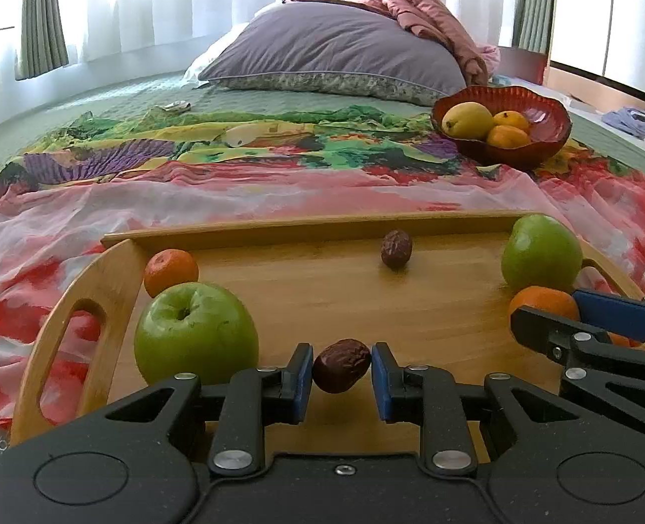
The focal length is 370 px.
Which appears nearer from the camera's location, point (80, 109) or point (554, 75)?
point (80, 109)

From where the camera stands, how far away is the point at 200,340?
0.139 metres

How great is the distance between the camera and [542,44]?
49.69 inches

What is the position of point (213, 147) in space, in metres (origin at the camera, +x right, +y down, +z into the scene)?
(-0.145, -0.150, 0.461)

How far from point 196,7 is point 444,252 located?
1509 mm

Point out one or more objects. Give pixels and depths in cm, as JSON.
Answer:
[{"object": "small orange", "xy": [170, 272], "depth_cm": 20.8}, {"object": "green apple", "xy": [540, 253], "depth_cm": 20.0}, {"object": "brown date", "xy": [342, 365], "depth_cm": 14.1}, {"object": "wooden tray", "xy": [327, 296], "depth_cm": 23.0}, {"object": "red bowl", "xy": [547, 122], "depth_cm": 46.1}, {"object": "purple pillow", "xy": [337, 52], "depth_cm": 77.0}]

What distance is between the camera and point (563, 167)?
0.430 m

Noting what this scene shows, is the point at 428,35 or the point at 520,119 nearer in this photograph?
the point at 520,119

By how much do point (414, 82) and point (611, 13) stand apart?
986mm

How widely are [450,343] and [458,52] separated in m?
0.907

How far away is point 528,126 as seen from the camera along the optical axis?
47.6 cm

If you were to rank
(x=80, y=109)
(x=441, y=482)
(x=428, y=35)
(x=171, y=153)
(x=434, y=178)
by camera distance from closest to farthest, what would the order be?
(x=441, y=482) → (x=434, y=178) → (x=171, y=153) → (x=428, y=35) → (x=80, y=109)

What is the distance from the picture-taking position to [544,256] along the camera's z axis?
19.9cm

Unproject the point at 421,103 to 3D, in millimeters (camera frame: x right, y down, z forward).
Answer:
(215, -353, 754)

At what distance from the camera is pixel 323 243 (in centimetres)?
27.5

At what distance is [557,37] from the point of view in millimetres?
1173

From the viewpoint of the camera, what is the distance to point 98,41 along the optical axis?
46.59 inches

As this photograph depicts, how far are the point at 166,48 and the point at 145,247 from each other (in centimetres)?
144.8
